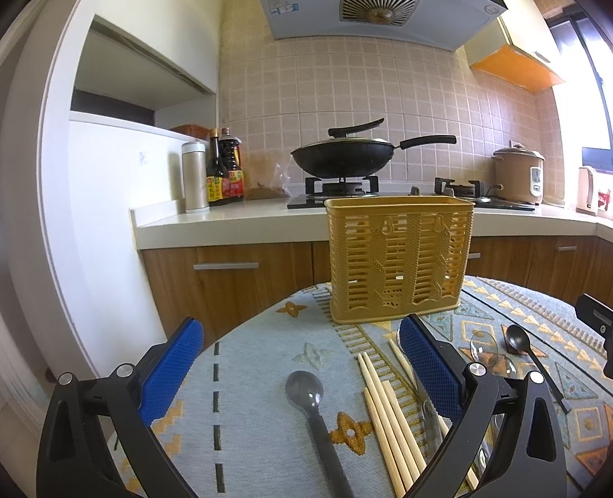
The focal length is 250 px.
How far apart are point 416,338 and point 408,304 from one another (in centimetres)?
21.2

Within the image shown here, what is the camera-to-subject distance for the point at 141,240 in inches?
18.02

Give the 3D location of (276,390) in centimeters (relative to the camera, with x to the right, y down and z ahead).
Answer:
(-2.7, 13.0, 19.7)

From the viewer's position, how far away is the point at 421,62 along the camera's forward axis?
2.605 feet

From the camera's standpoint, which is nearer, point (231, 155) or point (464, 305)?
point (464, 305)

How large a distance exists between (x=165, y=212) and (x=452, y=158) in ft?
3.724

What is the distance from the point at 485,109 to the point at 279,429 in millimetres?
1407

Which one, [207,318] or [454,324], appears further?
[207,318]

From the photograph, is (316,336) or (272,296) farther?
(272,296)

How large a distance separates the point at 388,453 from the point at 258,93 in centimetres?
114.2

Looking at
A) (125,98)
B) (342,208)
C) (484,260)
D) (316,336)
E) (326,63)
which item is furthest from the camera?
(326,63)

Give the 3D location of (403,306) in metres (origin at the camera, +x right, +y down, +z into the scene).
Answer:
(0.122, 0.071, 0.284)

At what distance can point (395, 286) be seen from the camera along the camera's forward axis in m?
0.275

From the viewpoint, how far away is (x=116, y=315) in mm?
375

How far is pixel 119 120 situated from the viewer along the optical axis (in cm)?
36.1

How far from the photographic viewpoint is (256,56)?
2.715 feet

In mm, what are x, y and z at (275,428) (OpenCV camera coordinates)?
(-24, 143, 156)

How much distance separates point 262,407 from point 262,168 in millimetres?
908

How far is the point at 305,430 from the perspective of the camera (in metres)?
0.154

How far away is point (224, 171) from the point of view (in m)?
0.763

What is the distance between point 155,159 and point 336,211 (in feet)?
1.770

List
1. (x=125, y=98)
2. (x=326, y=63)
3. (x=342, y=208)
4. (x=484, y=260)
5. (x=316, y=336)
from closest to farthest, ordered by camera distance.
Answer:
(x=342, y=208), (x=316, y=336), (x=484, y=260), (x=125, y=98), (x=326, y=63)

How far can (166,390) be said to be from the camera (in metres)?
0.067
